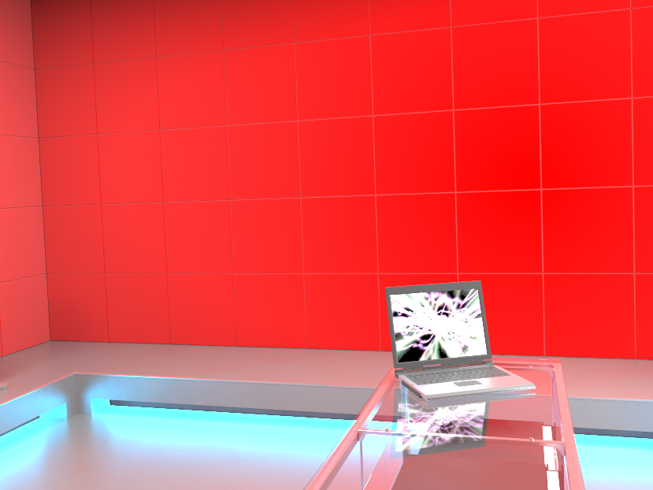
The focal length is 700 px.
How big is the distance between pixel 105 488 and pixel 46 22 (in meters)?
3.41

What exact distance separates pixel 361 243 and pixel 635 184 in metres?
1.64

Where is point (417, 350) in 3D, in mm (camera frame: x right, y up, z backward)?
(295, -339, -2268)

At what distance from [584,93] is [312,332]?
87.4 inches

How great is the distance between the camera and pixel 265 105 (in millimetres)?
4567

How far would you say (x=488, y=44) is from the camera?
4150 millimetres

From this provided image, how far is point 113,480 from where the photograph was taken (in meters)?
3.22

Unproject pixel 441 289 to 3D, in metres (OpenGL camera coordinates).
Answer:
(0.38, -0.15, -2.32)

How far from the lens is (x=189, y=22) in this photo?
15.3 ft

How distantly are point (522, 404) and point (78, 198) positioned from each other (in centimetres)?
394

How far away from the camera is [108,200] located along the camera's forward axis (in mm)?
4954

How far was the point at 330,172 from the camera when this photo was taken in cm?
449

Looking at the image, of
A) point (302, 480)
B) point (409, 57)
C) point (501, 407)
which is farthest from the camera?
point (409, 57)

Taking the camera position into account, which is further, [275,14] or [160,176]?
[160,176]

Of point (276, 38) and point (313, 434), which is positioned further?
point (276, 38)

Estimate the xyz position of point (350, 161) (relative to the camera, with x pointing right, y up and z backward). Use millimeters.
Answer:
(155, 530, -4443)

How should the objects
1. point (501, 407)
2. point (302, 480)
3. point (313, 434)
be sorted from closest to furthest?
point (501, 407) → point (302, 480) → point (313, 434)

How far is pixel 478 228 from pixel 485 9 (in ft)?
4.29

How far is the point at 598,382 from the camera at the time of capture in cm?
365

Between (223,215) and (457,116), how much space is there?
167 cm

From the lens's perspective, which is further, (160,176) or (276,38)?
(160,176)

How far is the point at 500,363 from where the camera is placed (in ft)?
7.83

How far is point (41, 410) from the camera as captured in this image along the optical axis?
12.8ft
